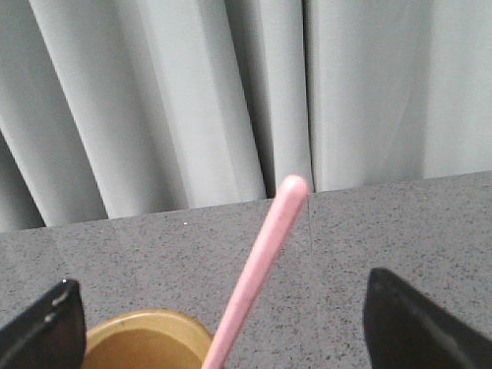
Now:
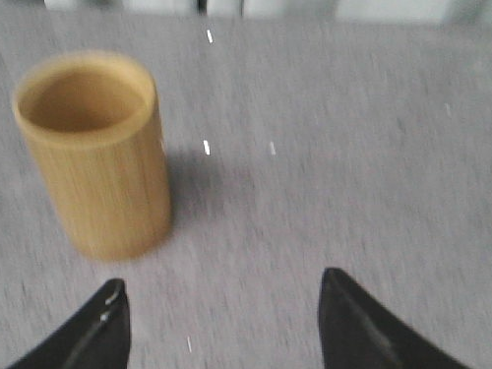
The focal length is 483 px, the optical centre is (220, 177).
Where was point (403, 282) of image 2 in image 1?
out of view
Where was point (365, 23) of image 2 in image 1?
[464, 177]
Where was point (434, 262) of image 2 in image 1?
out of view
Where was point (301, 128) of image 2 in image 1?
hidden
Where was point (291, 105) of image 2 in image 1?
hidden
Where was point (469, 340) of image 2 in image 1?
out of view
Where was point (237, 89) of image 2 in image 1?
[327, 283]
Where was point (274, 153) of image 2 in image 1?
out of view
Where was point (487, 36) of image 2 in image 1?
out of view
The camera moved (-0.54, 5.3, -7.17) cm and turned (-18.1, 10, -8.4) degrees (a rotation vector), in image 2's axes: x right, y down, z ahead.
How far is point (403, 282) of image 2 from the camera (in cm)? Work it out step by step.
In image 1: out of view, so can't triangulate
Estimated depth ≈ 34.0 cm
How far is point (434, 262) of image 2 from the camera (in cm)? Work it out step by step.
In image 1: out of view, so can't triangulate
Estimated depth ≈ 35.2 cm
